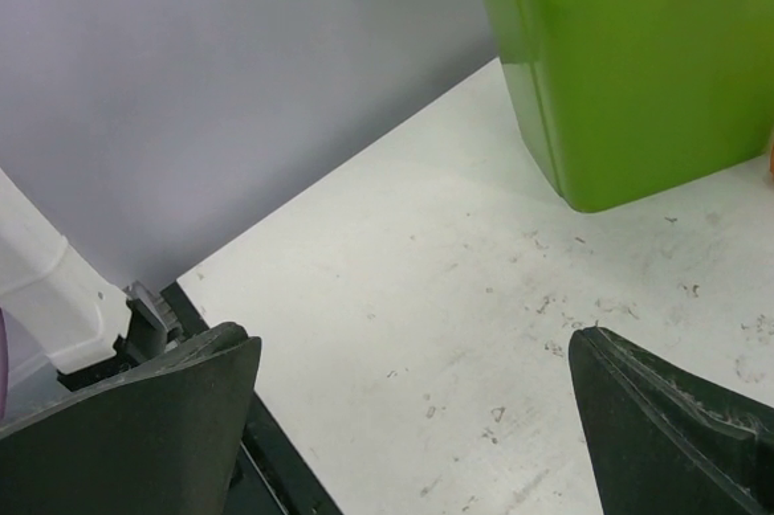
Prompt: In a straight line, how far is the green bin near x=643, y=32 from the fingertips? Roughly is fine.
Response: 44cm

